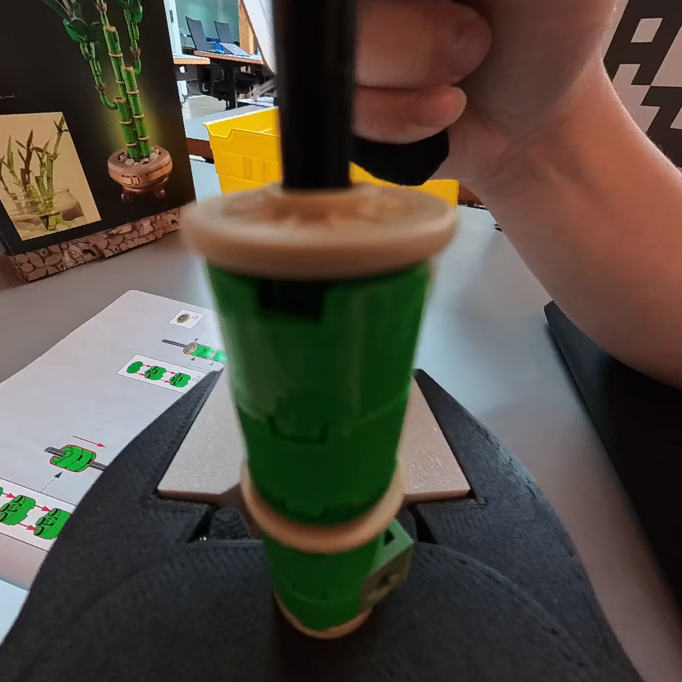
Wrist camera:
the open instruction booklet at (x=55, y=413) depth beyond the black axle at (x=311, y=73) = 5.9 in
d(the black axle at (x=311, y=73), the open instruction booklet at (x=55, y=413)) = 9.1 in
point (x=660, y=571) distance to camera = 6.7 in
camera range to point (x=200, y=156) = 26.0 in
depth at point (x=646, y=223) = 6.7 in
